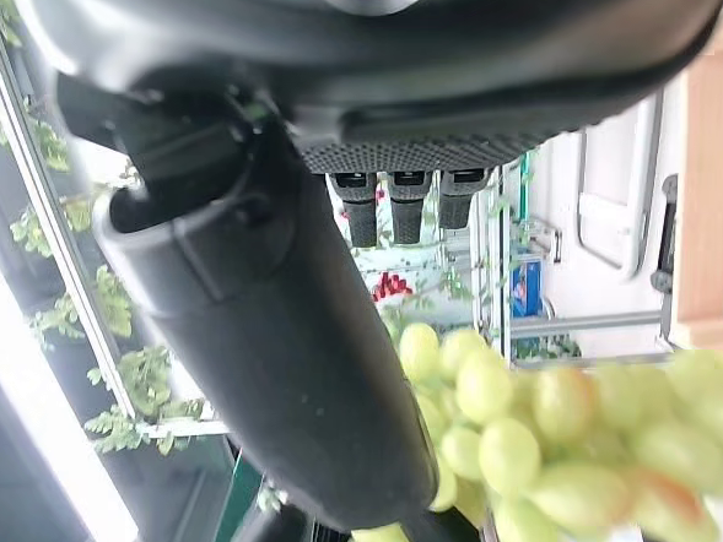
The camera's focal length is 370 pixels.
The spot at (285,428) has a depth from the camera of 7.0cm.
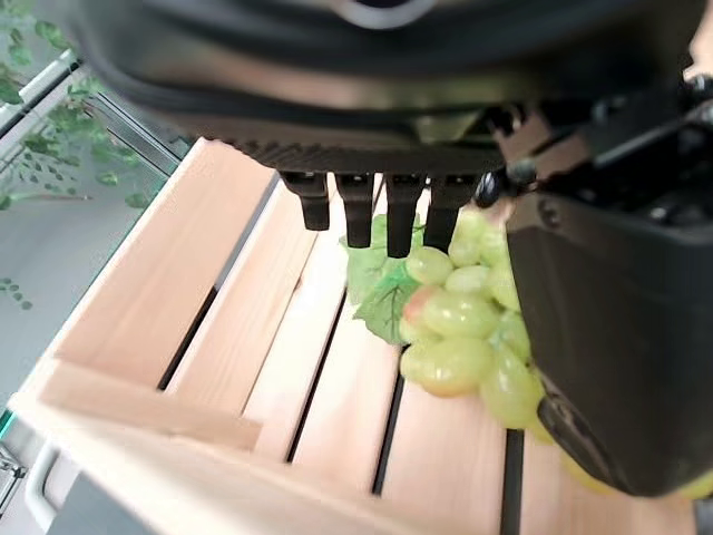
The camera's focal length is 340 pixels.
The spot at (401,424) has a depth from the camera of 18.1cm.
